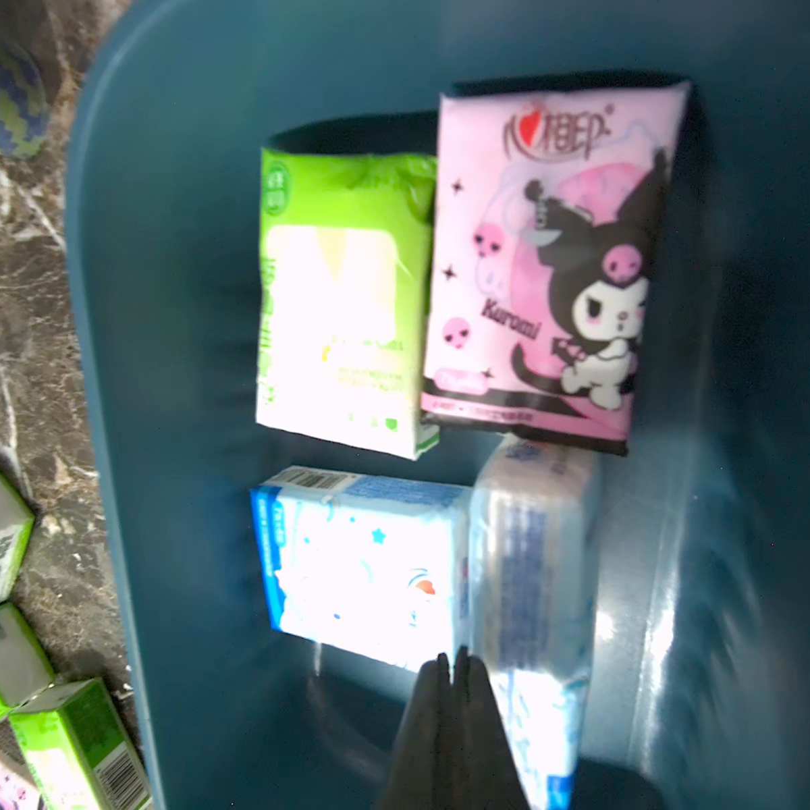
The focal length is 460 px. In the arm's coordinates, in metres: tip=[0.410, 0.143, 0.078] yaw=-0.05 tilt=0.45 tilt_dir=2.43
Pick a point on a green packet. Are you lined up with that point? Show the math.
Green packet: pixel (344, 300)
Spot straight below the gripper: (472, 627)
Gap right in the image ≈ -0.039 m
Gap up in the image ≈ 0.073 m
Image right, in the arm's axes = (cos(yaw), sin(yaw)) = (cos(-0.05), sin(-0.05)) = (0.999, -0.050)
Image up, in the arm's axes = (-sin(yaw), cos(yaw)) = (0.050, 0.999)
Move = gap right · image right + gap up · image up = -0.039 · (0.999, -0.050) + 0.073 · (0.050, 0.999) = (-0.035, 0.075) m
New position = tip + move = (0.410, 0.143) + (-0.035, 0.075) = (0.375, 0.218) m
Length of the move = √((-0.035)² + 0.075²) = 0.083 m
Lined up (within 0.02 m)? 0.083 ≥ 0.02, so no
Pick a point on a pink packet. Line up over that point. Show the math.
Pink packet: pixel (547, 266)
Spot straight below the gripper: (472, 627)
Gap right in the image ≈ 0.013 m
Gap up in the image ≈ 0.080 m
Image right, in the arm's axes = (cos(yaw), sin(yaw)) = (cos(-0.05), sin(-0.05)) = (0.999, -0.050)
Image up, in the arm's axes = (-sin(yaw), cos(yaw)) = (0.050, 0.999)
Move = gap right · image right + gap up · image up = 0.013 · (0.999, -0.050) + 0.080 · (0.050, 0.999) = (0.017, 0.079) m
New position = tip + move = (0.410, 0.143) + (0.017, 0.079) = (0.427, 0.222) m
Length of the move = √(0.017² + 0.079²) = 0.081 m
Lined up before moving (within 0.02 m)? 0.081 ≥ 0.02, so no
